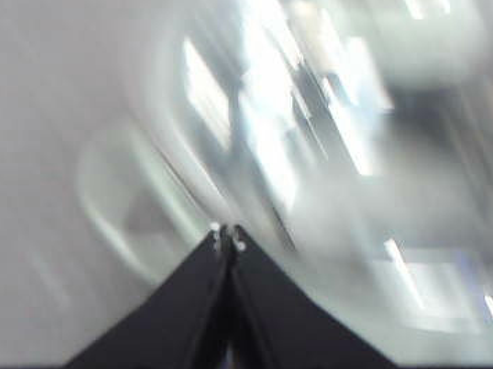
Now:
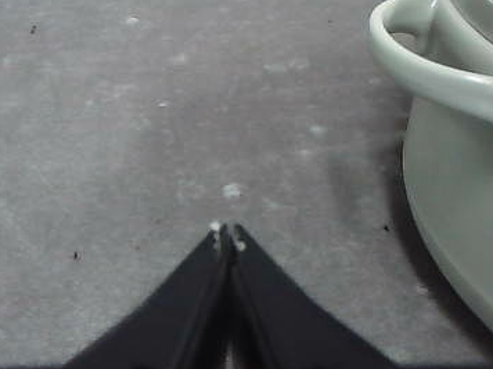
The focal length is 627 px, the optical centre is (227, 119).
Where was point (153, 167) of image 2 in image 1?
out of view
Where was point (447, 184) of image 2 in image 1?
hidden
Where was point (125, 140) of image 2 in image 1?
out of view
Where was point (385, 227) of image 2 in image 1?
hidden
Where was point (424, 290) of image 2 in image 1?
hidden
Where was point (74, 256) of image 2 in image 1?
out of view
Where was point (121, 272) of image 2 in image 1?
out of view
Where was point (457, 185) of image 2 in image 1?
hidden
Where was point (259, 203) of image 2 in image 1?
[78, 283]
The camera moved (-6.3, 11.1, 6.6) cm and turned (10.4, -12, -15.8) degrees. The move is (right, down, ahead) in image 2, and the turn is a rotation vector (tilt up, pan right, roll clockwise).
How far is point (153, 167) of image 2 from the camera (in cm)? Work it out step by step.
In image 1: out of view, so can't triangulate
Estimated depth ≈ 34.2 cm
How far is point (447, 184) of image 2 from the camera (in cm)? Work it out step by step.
In image 1: hidden, so can't triangulate
Estimated depth ≈ 23.9 cm
